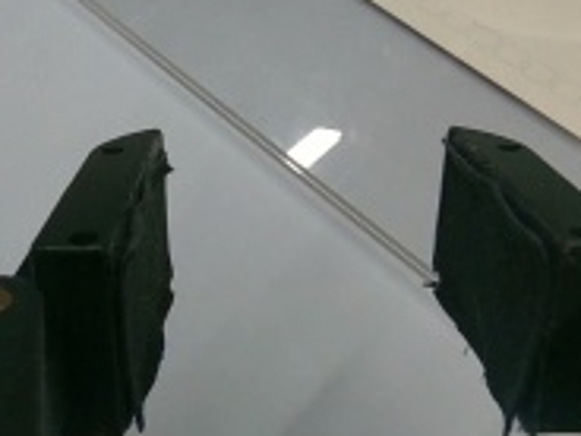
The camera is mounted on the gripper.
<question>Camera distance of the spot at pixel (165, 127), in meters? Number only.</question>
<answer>0.190</answer>
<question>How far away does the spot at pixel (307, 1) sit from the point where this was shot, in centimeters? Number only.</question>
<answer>22.8</answer>
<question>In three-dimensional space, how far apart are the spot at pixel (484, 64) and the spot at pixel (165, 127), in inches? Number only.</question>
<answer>4.0</answer>
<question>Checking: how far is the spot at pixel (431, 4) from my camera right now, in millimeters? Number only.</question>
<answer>232</answer>
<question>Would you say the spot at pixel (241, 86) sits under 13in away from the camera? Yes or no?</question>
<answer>yes</answer>
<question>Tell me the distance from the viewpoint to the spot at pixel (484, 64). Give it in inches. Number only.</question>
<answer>8.5</answer>
